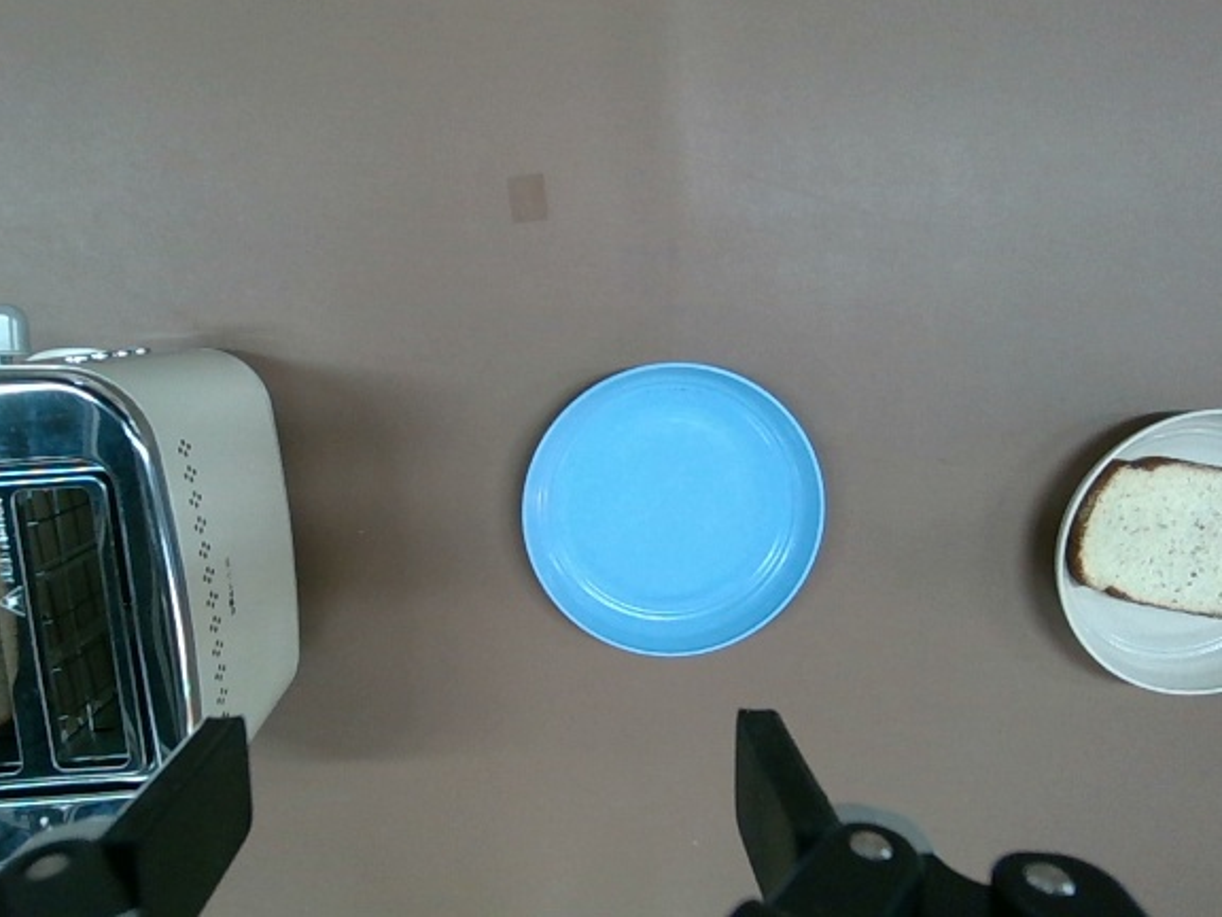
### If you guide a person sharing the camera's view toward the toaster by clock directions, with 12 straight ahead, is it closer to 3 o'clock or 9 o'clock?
9 o'clock

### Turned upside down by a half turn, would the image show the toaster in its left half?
no

